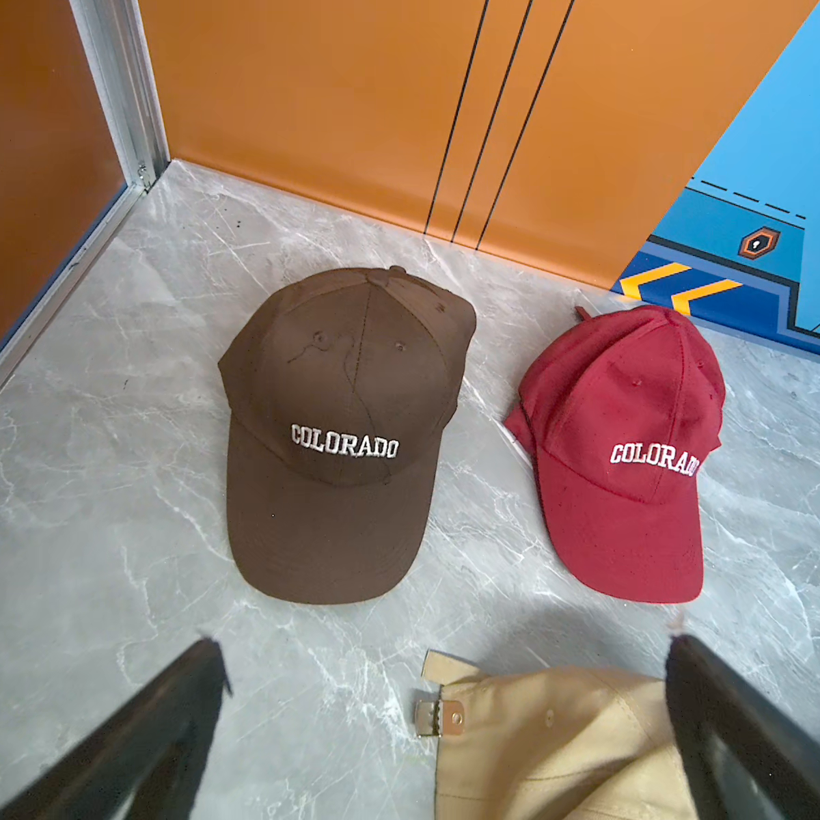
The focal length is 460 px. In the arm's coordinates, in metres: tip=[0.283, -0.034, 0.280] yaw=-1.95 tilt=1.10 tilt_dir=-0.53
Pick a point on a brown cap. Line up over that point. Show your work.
Brown cap: at (342, 365)
Spot straight below the gripper: (333, 721)
Offset right in the image ≈ -0.031 m
Offset up in the image ≈ 0.178 m
Image right, in the arm's axes = (cos(yaw), sin(yaw)) = (cos(-1.95), sin(-1.95)) = (-0.370, -0.929)
Image up, in the arm's axes = (-sin(yaw), cos(yaw)) = (0.929, -0.370)
Move = offset right × image right + offset up × image up = -0.031 × (-0.370, -0.929) + 0.178 × (0.929, -0.370) = (0.177, -0.037) m
Goal = tip + move = (0.283, -0.034) + (0.177, -0.037) = (0.460, -0.071) m
Distance to move = √(0.177² + (-0.037)²) = 0.181 m
Lined up before moving (within 0.02 m)? 0.181 ≥ 0.02, so no
